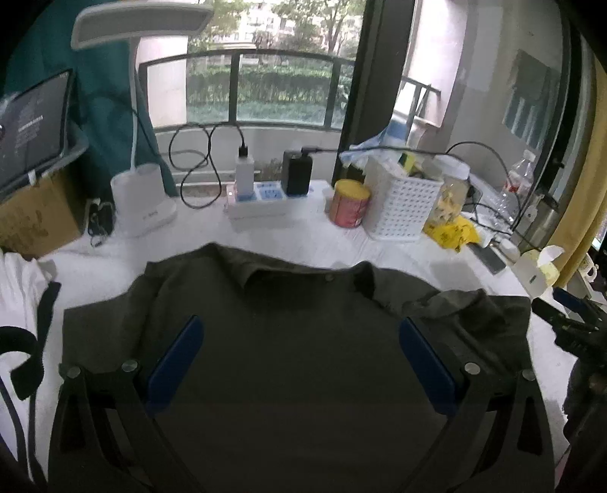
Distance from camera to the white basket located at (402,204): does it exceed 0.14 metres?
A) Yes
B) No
A)
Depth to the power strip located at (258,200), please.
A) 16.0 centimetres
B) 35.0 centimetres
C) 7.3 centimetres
B)
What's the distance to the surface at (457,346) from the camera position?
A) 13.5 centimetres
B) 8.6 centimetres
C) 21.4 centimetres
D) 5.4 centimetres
C)
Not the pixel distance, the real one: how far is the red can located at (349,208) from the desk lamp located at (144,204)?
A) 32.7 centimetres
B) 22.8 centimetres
A)
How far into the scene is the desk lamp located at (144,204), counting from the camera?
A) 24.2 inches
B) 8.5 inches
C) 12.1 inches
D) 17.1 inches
C)
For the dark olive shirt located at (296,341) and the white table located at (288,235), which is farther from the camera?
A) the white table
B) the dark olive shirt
A)
